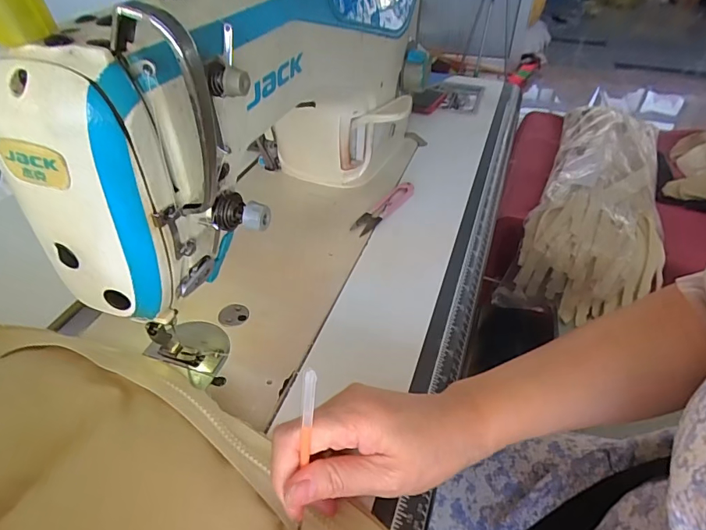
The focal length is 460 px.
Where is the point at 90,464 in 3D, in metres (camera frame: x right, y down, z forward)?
(-0.141, 0.107, 0.250)

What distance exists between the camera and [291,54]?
332mm

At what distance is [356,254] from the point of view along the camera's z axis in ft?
1.465

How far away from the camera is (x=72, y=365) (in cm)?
29.8

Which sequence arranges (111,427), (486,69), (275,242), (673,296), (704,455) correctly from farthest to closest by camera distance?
(486,69) → (275,242) → (673,296) → (111,427) → (704,455)

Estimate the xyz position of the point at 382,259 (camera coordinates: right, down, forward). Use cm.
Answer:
(2.8, -0.5, 43.2)

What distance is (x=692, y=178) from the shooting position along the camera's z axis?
35.91 inches

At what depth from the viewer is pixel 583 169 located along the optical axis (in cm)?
83.4

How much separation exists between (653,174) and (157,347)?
91.3cm

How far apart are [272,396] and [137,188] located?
172 mm

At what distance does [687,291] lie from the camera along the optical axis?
32.0 centimetres

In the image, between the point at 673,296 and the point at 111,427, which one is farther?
the point at 673,296

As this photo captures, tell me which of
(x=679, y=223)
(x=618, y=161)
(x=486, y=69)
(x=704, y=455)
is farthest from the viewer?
(x=486, y=69)

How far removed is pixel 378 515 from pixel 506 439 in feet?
0.286

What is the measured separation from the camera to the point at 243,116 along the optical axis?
0.293m

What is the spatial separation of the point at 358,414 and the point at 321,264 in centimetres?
21.3

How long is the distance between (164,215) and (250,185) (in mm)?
297

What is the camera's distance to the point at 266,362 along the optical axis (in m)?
0.353

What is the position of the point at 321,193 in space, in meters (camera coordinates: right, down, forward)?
(-0.036, -0.080, 0.526)

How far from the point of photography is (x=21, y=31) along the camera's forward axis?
0.681ft

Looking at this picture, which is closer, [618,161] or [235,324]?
[235,324]

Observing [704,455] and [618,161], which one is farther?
[618,161]

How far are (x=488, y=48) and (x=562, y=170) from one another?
161.4 centimetres
